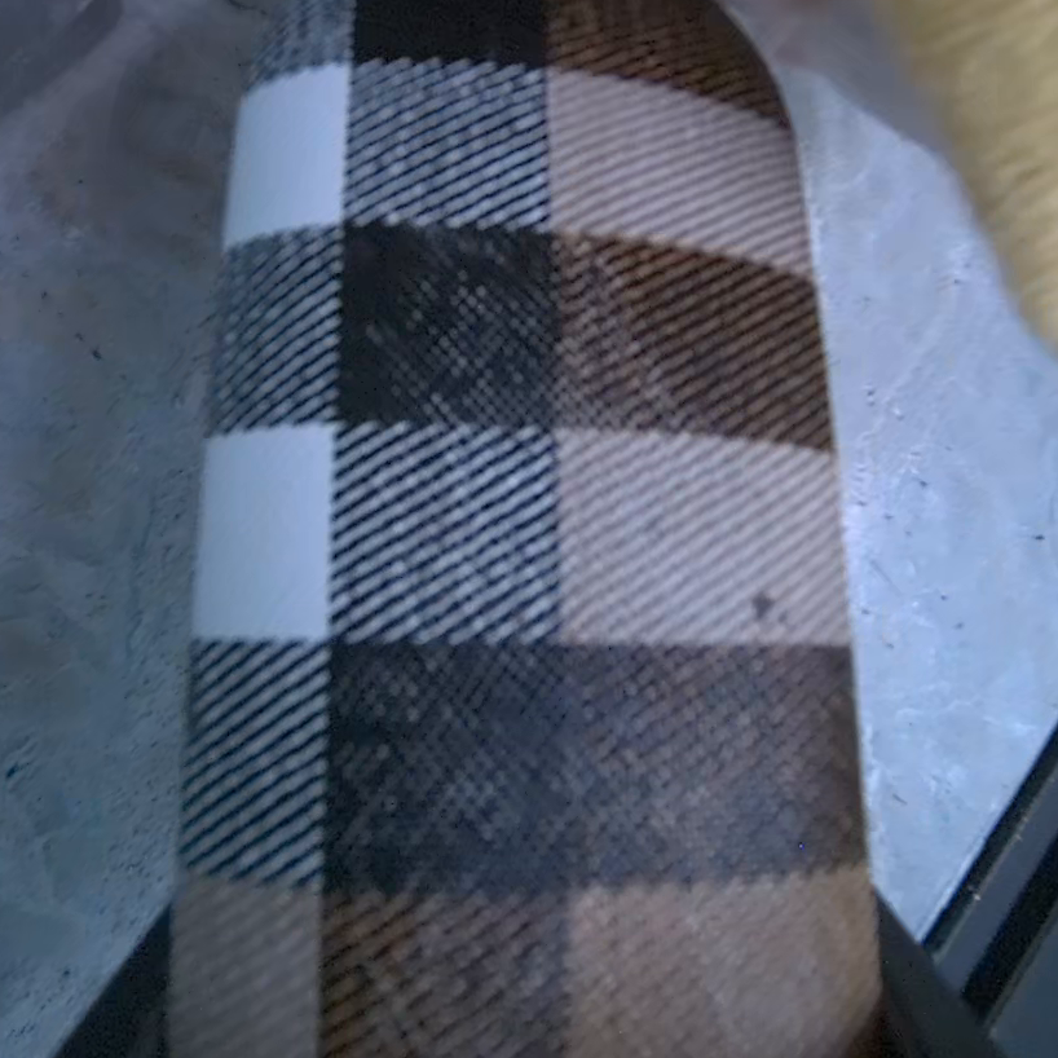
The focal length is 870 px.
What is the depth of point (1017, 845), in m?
0.19
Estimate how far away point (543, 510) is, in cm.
7.6
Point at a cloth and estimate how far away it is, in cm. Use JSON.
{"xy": [528, 917], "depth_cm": 7.1}
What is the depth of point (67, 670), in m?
0.16
